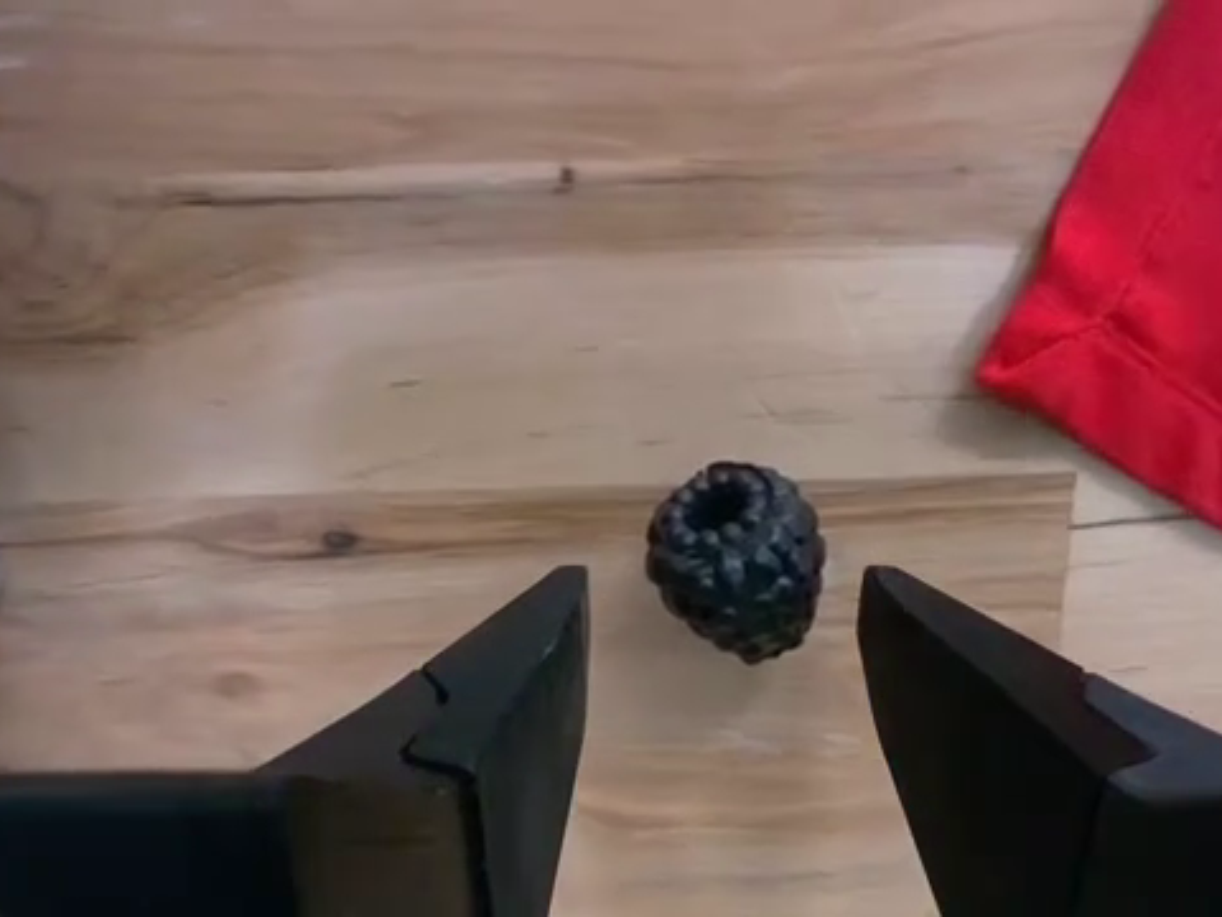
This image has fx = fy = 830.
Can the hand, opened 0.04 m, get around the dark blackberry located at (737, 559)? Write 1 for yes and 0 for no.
1
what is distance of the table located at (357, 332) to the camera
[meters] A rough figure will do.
roughly 0.11 m
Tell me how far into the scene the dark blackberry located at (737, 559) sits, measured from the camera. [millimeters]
roughly 103 mm
